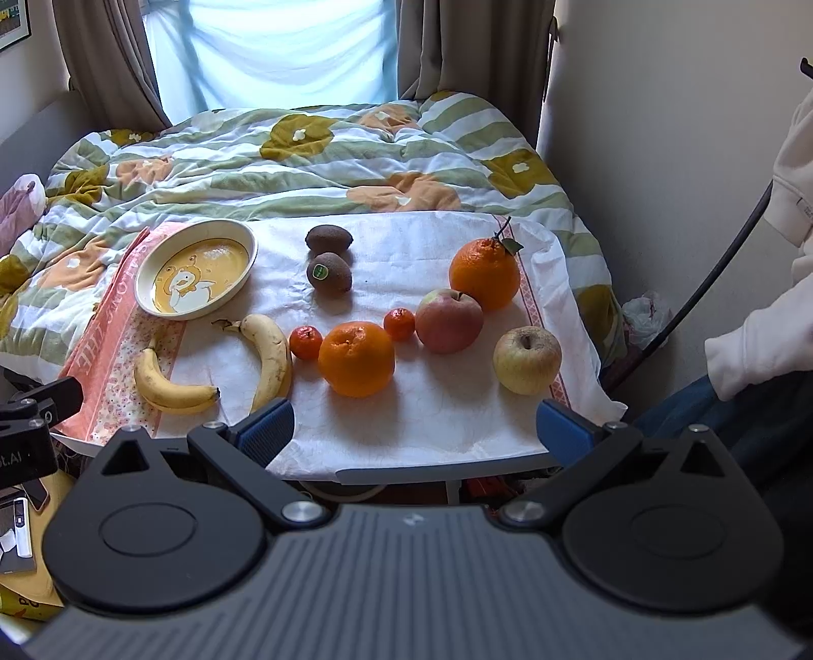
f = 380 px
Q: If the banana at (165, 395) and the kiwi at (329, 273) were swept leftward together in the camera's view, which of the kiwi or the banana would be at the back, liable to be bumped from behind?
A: The kiwi
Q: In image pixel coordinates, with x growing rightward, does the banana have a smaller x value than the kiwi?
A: Yes
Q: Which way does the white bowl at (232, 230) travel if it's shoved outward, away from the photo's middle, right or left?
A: Left
